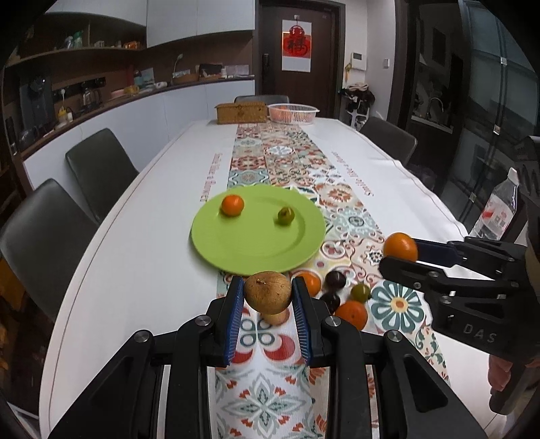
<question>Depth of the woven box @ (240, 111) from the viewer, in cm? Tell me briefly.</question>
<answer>Roughly 91.4 cm from the viewpoint.</answer>
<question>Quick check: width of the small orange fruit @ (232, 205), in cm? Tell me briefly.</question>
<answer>I'd estimate 4.2 cm.</answer>
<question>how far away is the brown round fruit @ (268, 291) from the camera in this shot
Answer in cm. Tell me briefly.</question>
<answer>Its depth is about 10.4 cm.</answer>
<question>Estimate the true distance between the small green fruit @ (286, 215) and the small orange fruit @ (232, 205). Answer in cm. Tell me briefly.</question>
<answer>Somewhere around 9.4 cm.</answer>
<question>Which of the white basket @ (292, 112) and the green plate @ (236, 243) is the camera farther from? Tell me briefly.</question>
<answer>It's the white basket.</answer>
